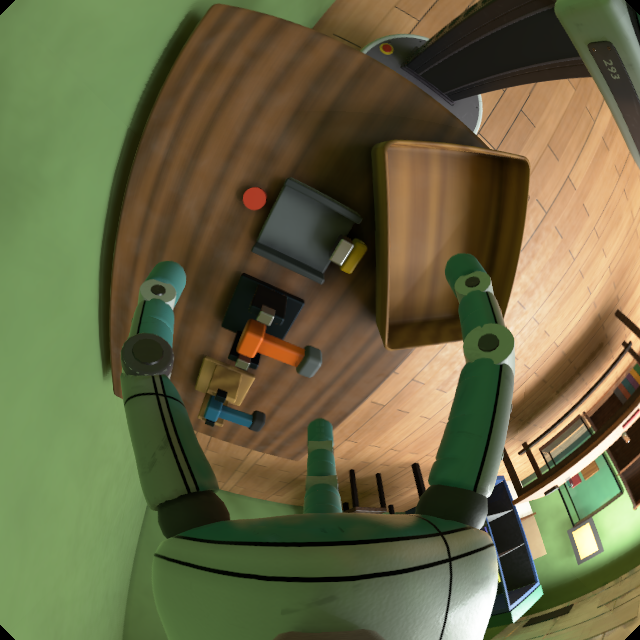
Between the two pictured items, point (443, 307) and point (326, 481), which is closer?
point (326, 481)

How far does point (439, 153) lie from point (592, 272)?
7.063 feet

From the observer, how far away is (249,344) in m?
0.357

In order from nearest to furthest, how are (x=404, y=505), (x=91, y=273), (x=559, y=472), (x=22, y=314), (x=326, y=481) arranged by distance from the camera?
1. (x=326, y=481)
2. (x=22, y=314)
3. (x=91, y=273)
4. (x=559, y=472)
5. (x=404, y=505)

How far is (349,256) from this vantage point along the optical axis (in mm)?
355

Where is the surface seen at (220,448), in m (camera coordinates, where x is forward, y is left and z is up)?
(2.192, 0.939, -1.213)

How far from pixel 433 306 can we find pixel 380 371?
0.570 feet

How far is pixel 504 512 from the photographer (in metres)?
2.744

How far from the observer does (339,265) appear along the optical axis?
1.221ft

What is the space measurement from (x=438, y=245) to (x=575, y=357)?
109.40 inches

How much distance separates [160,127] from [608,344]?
3.836 m

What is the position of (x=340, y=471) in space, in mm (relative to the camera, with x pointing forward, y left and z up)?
(2495, -216, -1600)

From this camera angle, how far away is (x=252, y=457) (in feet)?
7.480

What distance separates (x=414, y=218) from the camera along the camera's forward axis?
1.154ft

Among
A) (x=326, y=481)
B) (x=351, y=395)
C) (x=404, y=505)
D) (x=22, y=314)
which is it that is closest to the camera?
(x=326, y=481)

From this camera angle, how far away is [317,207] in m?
0.334

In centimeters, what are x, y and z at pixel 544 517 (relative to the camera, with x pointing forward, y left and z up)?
(318.4, -498.0, -438.1)

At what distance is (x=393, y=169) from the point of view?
31.2 centimetres

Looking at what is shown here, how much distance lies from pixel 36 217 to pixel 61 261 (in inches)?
4.33

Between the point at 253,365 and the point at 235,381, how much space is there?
0.109 metres

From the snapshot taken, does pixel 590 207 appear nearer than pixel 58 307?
No

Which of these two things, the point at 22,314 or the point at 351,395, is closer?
the point at 22,314

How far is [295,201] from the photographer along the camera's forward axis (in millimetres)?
328
